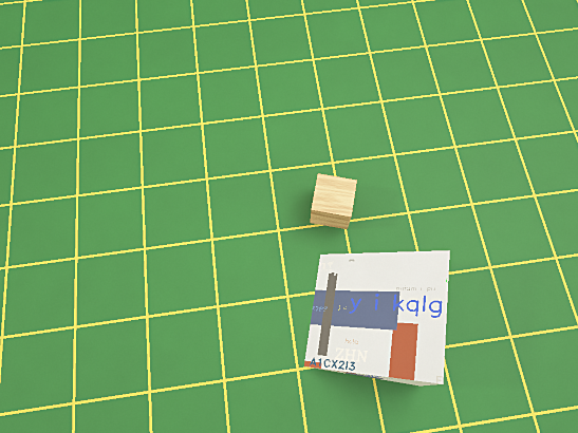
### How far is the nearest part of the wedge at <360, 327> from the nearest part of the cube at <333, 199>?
2.3 cm

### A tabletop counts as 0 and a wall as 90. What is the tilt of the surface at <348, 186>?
0 degrees

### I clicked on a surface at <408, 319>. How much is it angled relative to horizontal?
35 degrees

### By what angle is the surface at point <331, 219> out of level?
90 degrees

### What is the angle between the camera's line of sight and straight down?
20 degrees

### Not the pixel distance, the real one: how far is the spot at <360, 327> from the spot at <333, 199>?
9.3 cm

